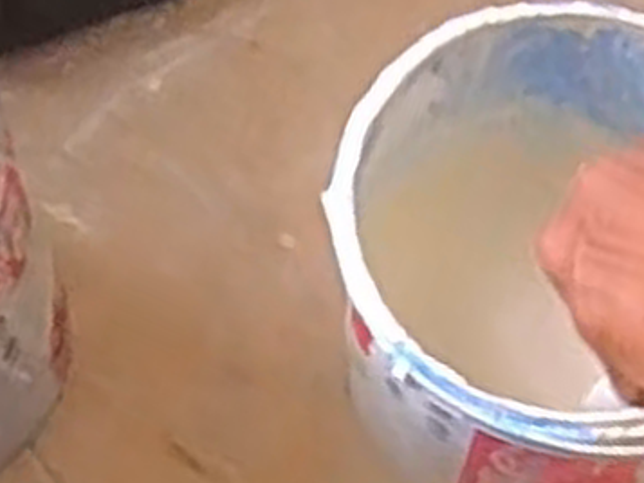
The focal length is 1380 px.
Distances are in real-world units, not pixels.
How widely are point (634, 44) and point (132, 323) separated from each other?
0.282 meters

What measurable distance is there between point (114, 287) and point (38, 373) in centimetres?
7.8

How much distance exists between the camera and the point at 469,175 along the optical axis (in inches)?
24.74

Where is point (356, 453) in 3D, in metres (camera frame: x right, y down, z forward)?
(0.017, 0.102, 0.664)

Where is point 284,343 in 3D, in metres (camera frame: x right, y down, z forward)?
(-0.019, 0.051, 0.690)

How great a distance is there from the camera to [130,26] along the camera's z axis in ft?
2.495

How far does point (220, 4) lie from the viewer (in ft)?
2.534

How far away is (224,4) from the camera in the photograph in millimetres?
773

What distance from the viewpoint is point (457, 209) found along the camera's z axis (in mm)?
625

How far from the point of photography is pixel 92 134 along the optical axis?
0.738 metres

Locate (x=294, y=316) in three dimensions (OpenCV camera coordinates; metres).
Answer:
(-0.014, 0.038, 0.695)

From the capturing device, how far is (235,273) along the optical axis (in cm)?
70.7

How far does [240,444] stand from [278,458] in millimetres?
20

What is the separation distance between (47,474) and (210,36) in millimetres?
256

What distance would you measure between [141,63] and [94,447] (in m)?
0.214

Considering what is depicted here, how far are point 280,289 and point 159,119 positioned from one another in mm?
118

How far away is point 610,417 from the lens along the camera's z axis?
19.52 inches

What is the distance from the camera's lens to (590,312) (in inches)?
16.81
